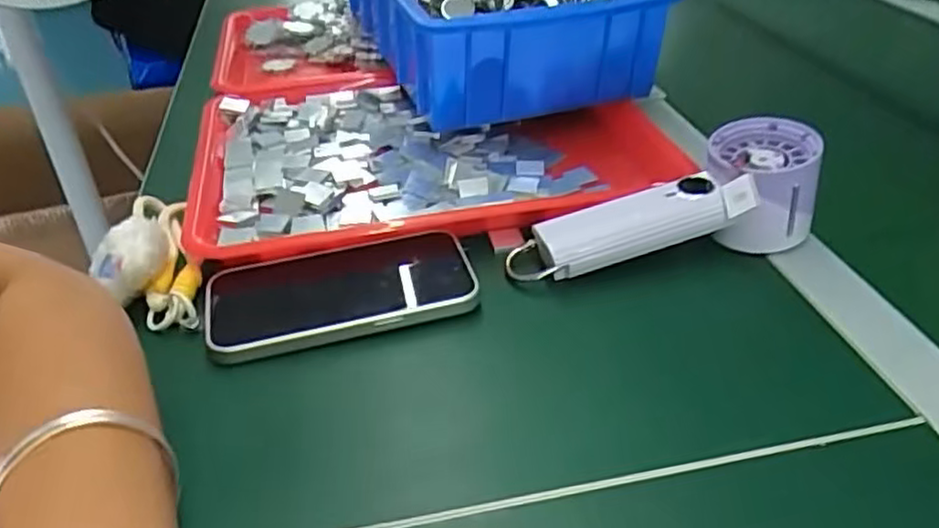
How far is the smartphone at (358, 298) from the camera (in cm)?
40.3
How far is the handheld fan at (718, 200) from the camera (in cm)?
43.2
